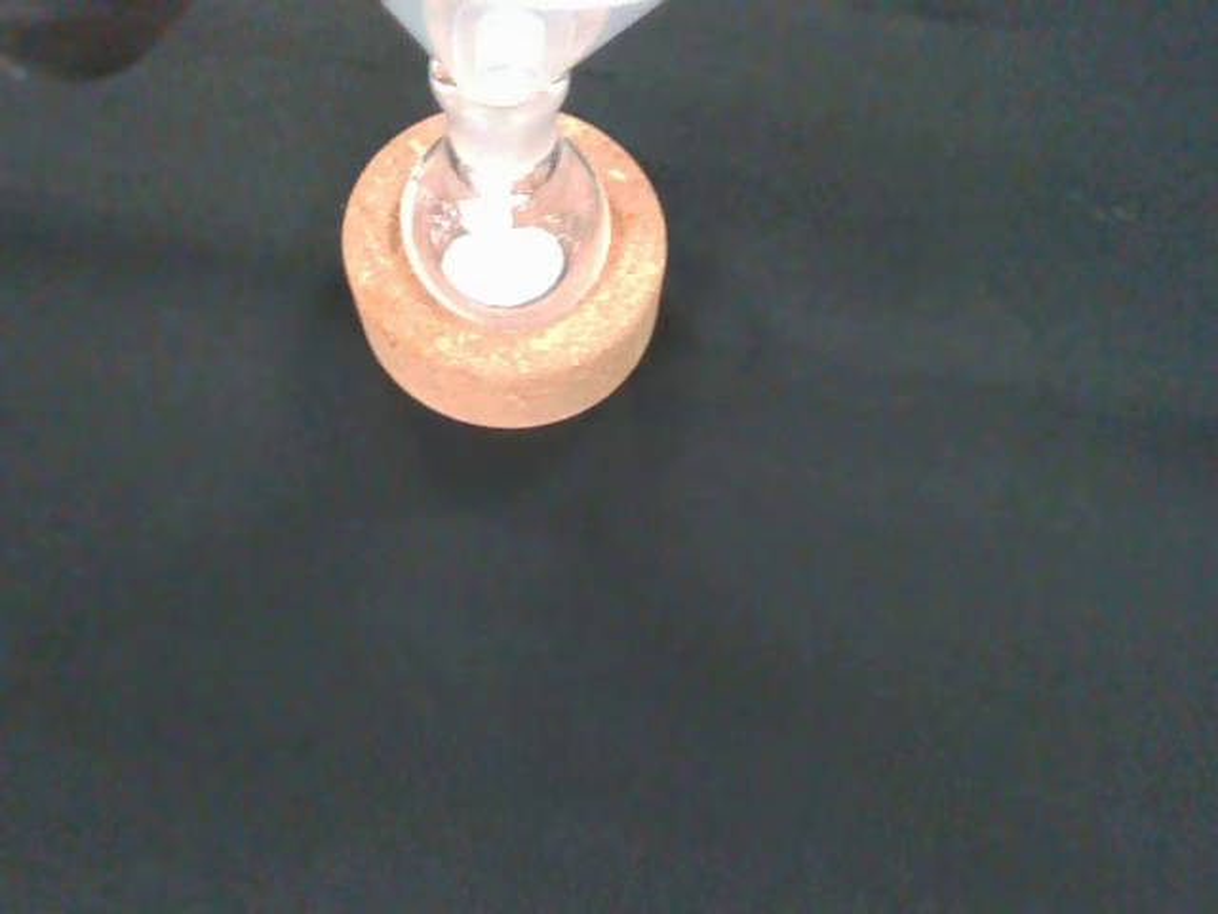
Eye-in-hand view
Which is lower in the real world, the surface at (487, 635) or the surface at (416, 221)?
the surface at (487, 635)
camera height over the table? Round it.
approx. 11 inches
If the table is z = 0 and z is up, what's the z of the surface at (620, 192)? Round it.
approx. 1 inch
